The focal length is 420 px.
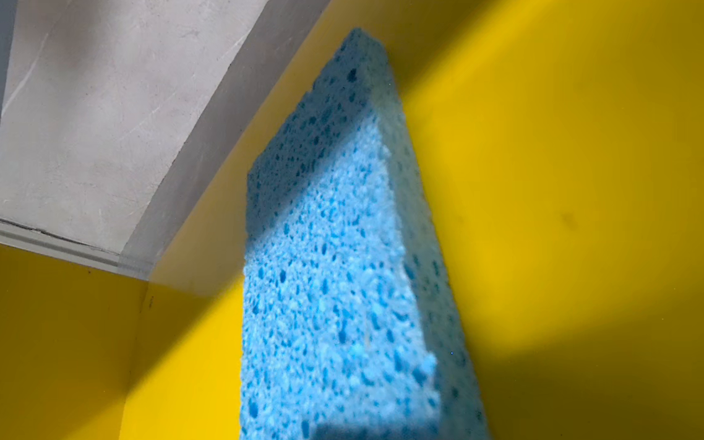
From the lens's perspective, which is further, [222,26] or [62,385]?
[222,26]

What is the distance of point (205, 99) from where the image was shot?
43.7 cm

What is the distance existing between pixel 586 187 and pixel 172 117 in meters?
0.46

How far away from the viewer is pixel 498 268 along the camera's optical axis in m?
0.09

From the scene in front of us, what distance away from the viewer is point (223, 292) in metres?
0.20

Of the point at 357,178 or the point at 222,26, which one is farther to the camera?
the point at 222,26

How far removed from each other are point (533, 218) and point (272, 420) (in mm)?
80

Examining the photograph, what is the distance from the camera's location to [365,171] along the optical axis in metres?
0.11

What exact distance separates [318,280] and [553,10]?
3.14 inches

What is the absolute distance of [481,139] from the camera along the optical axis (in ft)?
0.34

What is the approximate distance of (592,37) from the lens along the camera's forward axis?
0.09 meters

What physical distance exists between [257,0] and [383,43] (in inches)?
10.46

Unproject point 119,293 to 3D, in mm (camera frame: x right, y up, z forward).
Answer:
(-192, -56, 323)

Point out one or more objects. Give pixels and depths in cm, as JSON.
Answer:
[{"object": "light blue sponge", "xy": [338, 276], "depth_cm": 10.6}]

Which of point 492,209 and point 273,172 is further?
point 273,172

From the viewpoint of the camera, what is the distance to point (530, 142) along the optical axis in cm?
9.2

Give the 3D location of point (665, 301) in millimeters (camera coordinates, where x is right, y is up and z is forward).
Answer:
(46, -11, 67)

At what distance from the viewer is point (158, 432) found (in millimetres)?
214
